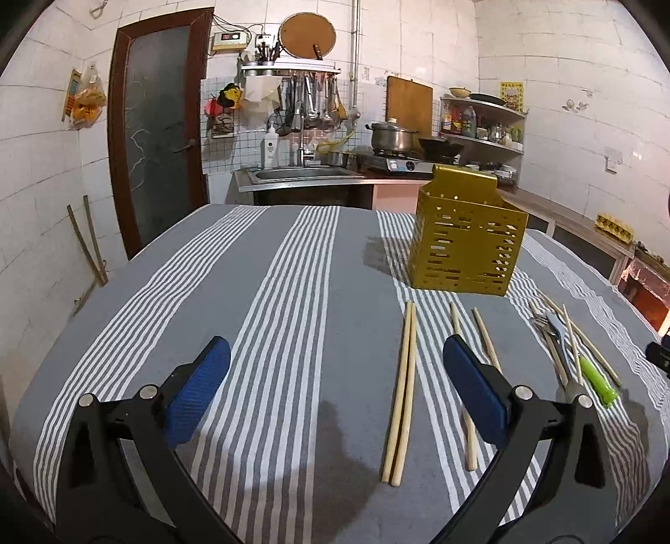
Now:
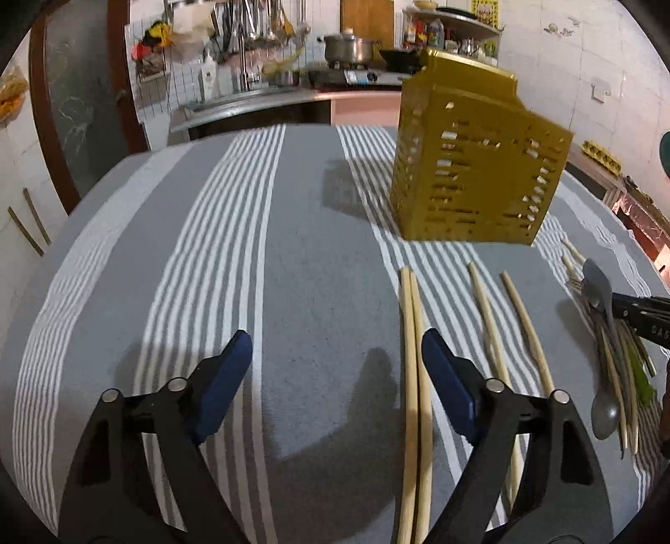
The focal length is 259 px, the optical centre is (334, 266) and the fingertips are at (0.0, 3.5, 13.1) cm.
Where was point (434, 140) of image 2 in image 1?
[430, 228]
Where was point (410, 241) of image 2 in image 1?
[415, 288]
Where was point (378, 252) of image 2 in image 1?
[394, 293]
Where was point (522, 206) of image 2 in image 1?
[492, 267]
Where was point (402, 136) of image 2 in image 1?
[416, 224]
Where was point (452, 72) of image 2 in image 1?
[450, 181]
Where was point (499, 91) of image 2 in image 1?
[485, 189]
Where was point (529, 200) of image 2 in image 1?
[497, 263]
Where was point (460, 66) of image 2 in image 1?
[458, 175]
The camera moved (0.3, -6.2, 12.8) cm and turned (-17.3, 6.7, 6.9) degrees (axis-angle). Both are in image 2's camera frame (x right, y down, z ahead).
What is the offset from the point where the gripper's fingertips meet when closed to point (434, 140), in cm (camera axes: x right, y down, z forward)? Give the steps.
In image 1: (430, 228)
Lens distortion: too large to triangulate
Estimated depth ~ 15.1 cm
Right of the camera ~ 6.8 cm
Down from the camera ~ -8.5 cm
From the fingertips = (right, down, depth) - fingertips = (6.8, -8.5, 15.1) - (0.0, 3.5, 13.1) = (6.8, -12.0, 2.0) cm
Between the fingers? no
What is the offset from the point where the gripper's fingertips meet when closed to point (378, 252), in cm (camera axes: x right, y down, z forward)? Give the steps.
In image 1: (394, 293)
Lens distortion: small
Without the rotation = (394, 293) rotated by (17.3, -6.7, -6.9) degrees = (361, 209)
Parallax in y = 209 - 252 = -43 px
Pixels from centre = 209 - 266 = -57 px
Depth = (focal length * move down - pixels from centre * move ahead) / parallax = (259 * (-6.2) - (-57) * 12.8) / (-43) = (-1605.8 - (-729.6)) / (-43) = -876.2 / (-43) = 20.4 cm
Right of the camera = (x - centre x) * depth / focal length = (378 - 334) * 20.4 / 259 = 3.5 cm
Down from the camera = (y - centre y) * depth / focal length = (252 - 266) * 20.4 / 259 = -1.1 cm
From the fingertips = (right, down, depth) - fingertips = (3.5, -1.1, 20.4) - (0.0, 3.5, 13.1) = (3.5, -4.6, 7.3) cm
Between the fingers? no
